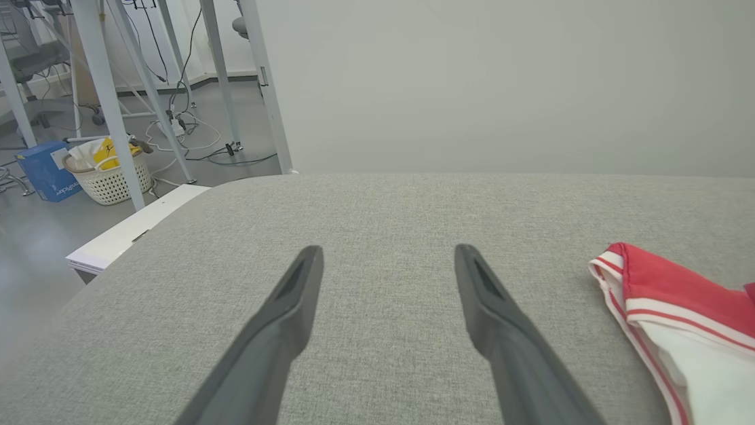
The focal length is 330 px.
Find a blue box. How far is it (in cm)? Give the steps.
Position in the image: (43, 169)
Edges: (39, 144), (60, 201)
Apparent size = √((60 - 39)² + (201 - 144)²) = 61 px
Physical size ≈ 23.0 cm
Depth = focal length · physical size / apparent size = 330 · 23.0 / 61 = 124.4 cm
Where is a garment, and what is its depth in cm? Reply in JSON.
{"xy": [722, 353], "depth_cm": 16.2}
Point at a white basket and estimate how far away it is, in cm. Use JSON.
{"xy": [108, 180], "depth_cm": 118.3}
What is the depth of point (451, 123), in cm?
61.0
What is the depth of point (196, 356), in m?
0.22
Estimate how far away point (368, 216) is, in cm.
33.6
